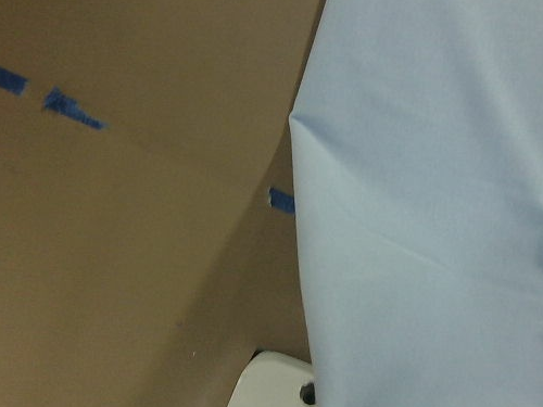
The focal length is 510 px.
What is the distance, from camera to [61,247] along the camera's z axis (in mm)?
291

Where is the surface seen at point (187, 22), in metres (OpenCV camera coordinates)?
(-0.046, -0.100, 0.281)

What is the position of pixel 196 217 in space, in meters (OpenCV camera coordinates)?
(-0.043, 0.008, 0.290)

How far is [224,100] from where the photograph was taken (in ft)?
0.94

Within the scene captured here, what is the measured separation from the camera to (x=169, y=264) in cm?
29.2

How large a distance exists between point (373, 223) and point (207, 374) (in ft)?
0.43

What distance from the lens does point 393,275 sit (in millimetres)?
283

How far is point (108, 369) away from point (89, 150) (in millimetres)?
127

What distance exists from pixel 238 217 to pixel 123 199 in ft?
0.21

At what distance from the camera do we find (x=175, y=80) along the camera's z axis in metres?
0.28

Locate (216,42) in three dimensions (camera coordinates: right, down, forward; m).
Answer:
(-0.030, -0.089, 0.282)

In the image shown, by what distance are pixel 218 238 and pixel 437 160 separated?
0.438 feet

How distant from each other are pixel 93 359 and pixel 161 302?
5.2 centimetres

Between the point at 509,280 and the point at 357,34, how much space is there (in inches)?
6.64

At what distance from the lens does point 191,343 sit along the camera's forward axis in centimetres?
29.7

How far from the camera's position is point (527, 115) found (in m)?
0.28

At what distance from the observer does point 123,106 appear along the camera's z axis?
0.935 feet

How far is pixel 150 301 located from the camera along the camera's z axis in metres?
0.29
